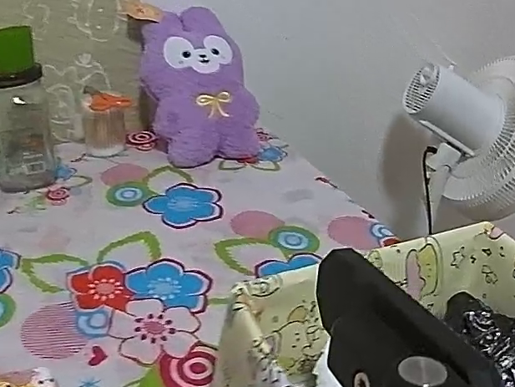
From this photo, how wide is the purple plush rabbit?
A: 4.6 inches
B: 2.6 inches
A
In this picture, how far from the camera is the purple plush rabbit?
A: 24.3 inches
B: 13.9 inches
C: 7.9 inches
D: 4.5 inches
A
